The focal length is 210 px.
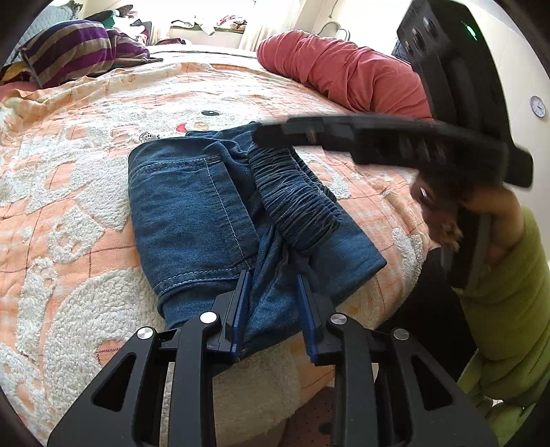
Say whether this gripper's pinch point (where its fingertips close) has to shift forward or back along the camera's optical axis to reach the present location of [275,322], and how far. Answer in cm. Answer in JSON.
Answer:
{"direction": "back", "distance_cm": 2.6}

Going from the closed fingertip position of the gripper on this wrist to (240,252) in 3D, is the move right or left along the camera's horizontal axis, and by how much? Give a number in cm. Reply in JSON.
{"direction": "left", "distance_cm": 1.9}

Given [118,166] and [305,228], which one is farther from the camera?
[118,166]

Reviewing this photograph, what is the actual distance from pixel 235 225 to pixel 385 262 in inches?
5.30

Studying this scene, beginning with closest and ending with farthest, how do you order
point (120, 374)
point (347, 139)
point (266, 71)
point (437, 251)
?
point (120, 374) < point (347, 139) < point (437, 251) < point (266, 71)

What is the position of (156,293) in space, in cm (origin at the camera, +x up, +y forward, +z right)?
(-3.7, 10.0, -6.4)

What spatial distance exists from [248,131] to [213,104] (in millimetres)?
189

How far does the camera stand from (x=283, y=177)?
14.5cm

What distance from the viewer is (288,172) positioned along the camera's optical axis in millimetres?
148

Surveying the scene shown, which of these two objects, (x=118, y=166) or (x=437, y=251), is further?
(x=437, y=251)

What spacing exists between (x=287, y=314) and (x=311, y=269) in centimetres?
3.8

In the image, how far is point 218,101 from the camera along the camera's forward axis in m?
0.369

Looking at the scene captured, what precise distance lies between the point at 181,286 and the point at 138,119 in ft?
1.027

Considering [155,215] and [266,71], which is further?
[266,71]

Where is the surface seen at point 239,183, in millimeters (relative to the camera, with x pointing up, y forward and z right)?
(31, 151, -25)

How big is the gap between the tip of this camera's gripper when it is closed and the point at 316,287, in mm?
29

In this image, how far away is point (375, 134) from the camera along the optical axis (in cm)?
6.4

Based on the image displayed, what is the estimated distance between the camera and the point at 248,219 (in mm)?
134

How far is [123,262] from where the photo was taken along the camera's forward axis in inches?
4.85

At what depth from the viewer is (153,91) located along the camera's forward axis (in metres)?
0.343

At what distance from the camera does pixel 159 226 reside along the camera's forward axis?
117 millimetres

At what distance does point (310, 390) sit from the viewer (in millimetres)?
124

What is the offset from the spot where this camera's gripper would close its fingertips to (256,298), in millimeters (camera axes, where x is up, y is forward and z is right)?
(-5, -20, -9)

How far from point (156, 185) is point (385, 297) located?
227 millimetres

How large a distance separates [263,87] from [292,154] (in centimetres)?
52.0

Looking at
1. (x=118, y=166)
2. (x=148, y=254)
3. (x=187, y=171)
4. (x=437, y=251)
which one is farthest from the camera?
(x=437, y=251)

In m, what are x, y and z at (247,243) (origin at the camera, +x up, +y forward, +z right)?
(-0.010, 0.126, -0.015)
